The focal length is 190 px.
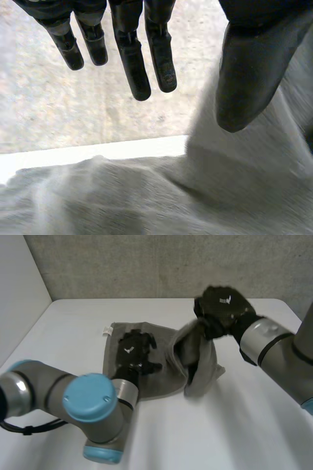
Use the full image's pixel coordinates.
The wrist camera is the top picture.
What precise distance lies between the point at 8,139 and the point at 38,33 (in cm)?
32.5

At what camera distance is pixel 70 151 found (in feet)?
1.88

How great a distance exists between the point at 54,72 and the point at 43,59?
0.05m

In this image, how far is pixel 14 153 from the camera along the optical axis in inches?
21.95

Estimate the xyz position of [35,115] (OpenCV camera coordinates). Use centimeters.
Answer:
(-37.1, -1.3, 57.9)

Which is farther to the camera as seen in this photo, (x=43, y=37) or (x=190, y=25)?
(x=190, y=25)

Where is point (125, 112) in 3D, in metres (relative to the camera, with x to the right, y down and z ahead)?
(-0.111, -0.024, 0.678)

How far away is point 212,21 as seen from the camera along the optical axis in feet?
2.56

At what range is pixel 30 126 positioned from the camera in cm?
57.7

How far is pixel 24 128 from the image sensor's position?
22.46 inches

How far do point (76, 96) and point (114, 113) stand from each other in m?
0.13

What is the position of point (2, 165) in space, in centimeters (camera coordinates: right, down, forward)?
(-36.2, 10.9, 44.4)

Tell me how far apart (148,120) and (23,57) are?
43.5cm

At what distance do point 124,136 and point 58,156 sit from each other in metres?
0.22

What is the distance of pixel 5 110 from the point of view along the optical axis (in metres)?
0.55

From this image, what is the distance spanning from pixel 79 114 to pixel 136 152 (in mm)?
235

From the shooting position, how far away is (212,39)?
78.5 centimetres

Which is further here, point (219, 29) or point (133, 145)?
point (219, 29)

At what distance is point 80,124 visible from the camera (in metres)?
0.63

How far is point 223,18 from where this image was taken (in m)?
0.80

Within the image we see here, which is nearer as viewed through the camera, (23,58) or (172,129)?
(23,58)
